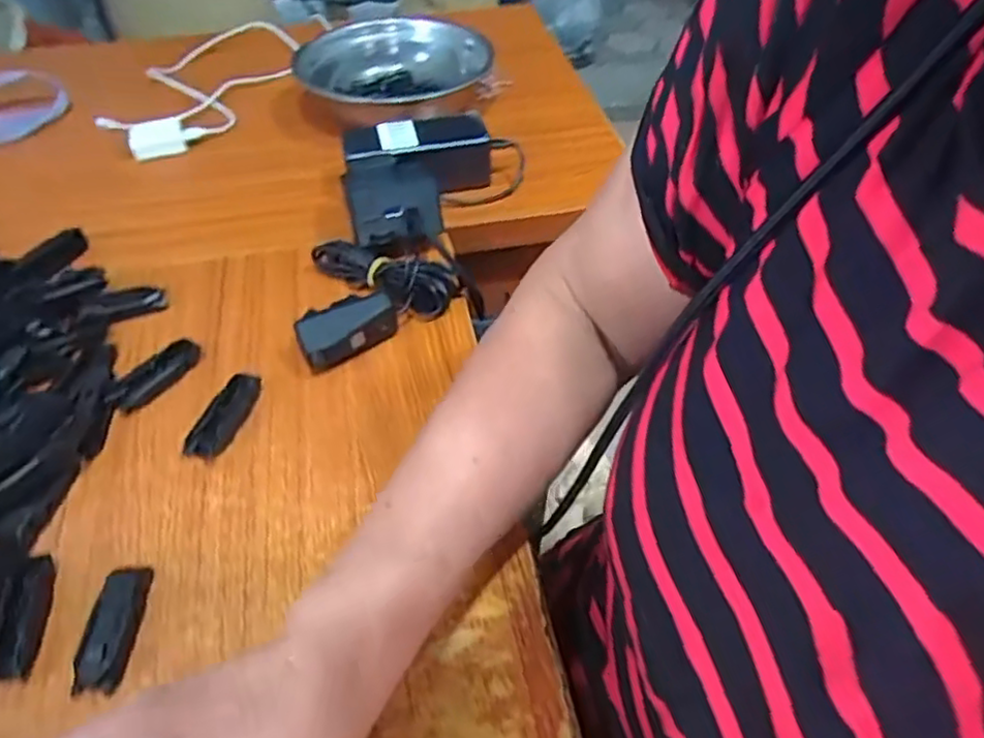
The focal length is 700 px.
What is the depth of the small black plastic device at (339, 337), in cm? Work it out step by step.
Edge pixels: (300, 350), (394, 305)
Real size ~ 7.3 cm
Size in pixels = sqrt((394 - 300)**2 + (350 - 305)**2) = 104 px
Depth = focal length * real size / size in pixels = 700 * 7.3 / 104 = 49.1 cm
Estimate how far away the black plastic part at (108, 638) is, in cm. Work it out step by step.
Edge pixels: (134, 566), (91, 691)
Real size ~ 6.8 cm
Size in pixels = sqrt((134 - 91)**2 + (691 - 566)**2) = 132 px
Depth = focal length * real size / size in pixels = 700 * 6.8 / 132 = 36.1 cm
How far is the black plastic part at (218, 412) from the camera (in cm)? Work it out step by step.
Edge pixels: (255, 375), (196, 457)
Real size ~ 6.6 cm
Size in pixels = sqrt((255 - 196)**2 + (457 - 375)**2) = 101 px
Depth = focal length * real size / size in pixels = 700 * 6.6 / 101 = 45.7 cm
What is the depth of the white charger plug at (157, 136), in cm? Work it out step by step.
Edge pixels: (128, 145), (184, 133)
Real size ~ 5.6 cm
Size in pixels = sqrt((184 - 128)**2 + (145 - 133)**2) = 57 px
Depth = focal length * real size / size in pixels = 700 * 5.6 / 57 = 68.8 cm
